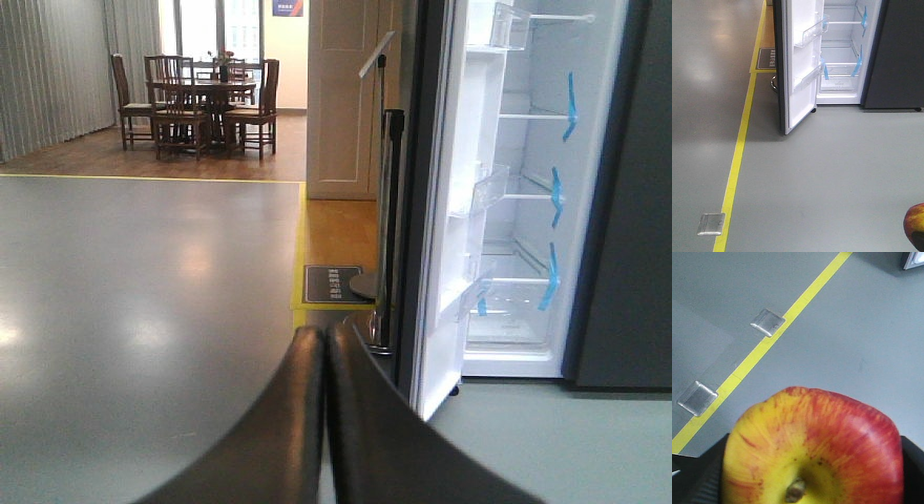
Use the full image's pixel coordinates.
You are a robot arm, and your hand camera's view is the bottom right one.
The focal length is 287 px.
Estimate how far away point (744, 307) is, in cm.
134.3
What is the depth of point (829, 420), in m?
0.10
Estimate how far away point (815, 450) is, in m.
0.10
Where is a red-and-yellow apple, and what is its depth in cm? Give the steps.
Location: (824, 445)
Edge pixels: (723, 460), (902, 460)
Span in the image = 902 - 723 = 179 px
Real span ≈ 6.2 cm
Distance from the camera = focal length × real span / span in the image = 287 × 6.2 / 179 = 9.9 cm
